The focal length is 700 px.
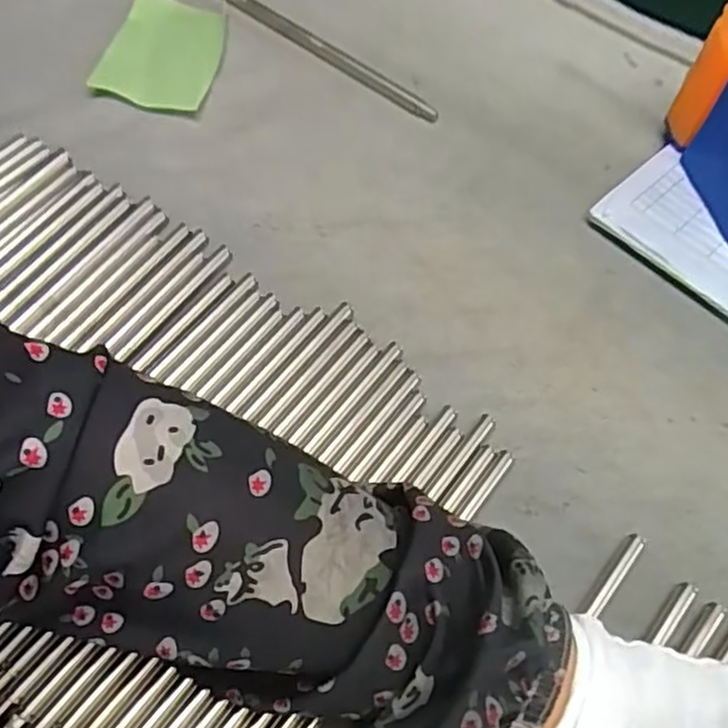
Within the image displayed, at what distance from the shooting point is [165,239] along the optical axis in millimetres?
377

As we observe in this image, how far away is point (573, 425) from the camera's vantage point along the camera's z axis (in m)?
0.329

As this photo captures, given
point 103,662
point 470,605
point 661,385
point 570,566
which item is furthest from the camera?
point 661,385

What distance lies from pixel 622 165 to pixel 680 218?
0.168 ft

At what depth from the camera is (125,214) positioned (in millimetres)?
379

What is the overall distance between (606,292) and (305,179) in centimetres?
17.0

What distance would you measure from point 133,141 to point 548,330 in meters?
0.250

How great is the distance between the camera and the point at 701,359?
35.5 centimetres

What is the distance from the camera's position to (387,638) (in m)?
0.197

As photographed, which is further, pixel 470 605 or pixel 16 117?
pixel 16 117

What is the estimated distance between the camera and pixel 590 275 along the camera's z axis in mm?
380

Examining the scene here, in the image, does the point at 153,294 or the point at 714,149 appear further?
the point at 714,149

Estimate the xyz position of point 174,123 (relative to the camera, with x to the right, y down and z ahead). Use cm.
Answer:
(-10.8, -13.0, 42.7)

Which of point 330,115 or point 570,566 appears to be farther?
point 330,115

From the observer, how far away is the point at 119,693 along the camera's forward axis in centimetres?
24.4

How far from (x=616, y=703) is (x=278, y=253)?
26.3 centimetres

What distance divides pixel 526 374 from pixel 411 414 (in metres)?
0.061

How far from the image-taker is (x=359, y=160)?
416 mm

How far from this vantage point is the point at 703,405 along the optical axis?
0.340m

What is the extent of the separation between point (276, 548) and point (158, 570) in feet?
0.111

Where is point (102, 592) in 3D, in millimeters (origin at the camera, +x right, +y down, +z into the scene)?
(-79, 70, 201)

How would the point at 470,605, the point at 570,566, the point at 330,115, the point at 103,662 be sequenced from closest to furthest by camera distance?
the point at 470,605 → the point at 103,662 → the point at 570,566 → the point at 330,115

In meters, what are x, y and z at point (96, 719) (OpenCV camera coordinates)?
(-0.100, 0.132, 0.239)
